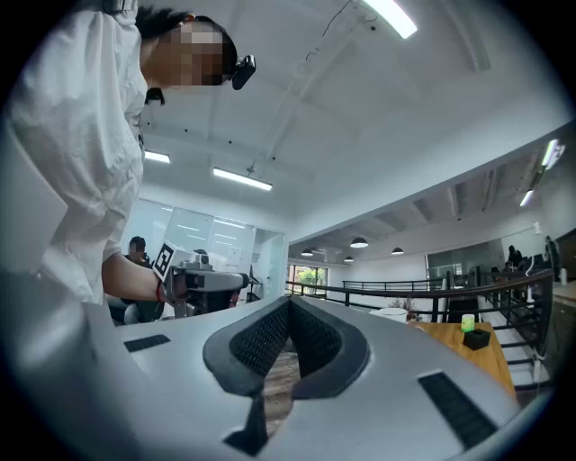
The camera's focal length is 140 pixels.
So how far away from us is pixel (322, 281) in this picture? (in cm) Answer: 762.8 cm from the camera.
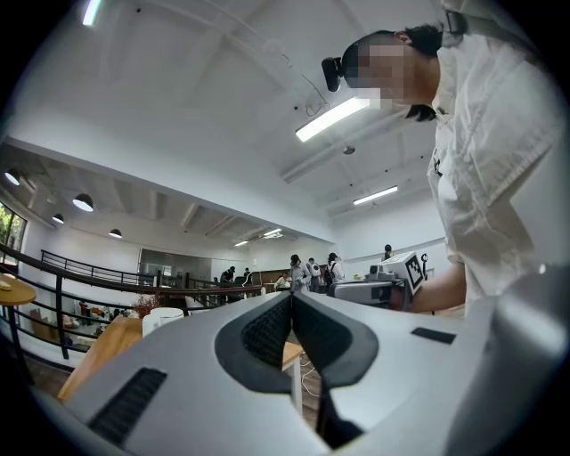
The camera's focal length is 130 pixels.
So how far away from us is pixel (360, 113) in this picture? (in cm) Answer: 189.5 cm from the camera.
